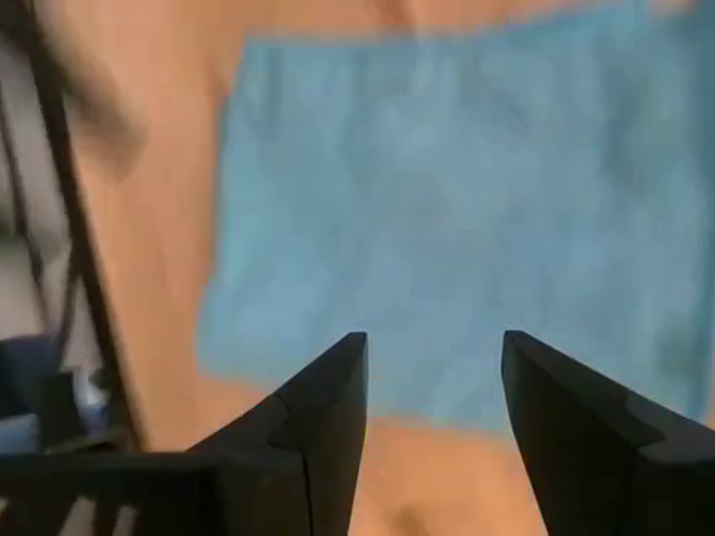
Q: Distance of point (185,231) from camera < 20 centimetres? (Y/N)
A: N
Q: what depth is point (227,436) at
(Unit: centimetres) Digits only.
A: 6.3
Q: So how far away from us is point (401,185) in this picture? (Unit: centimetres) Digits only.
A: 19.6
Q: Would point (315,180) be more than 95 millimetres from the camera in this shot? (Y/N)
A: Y
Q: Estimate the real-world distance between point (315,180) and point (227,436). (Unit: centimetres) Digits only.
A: 16.5
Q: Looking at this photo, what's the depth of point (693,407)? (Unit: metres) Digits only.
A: 0.145
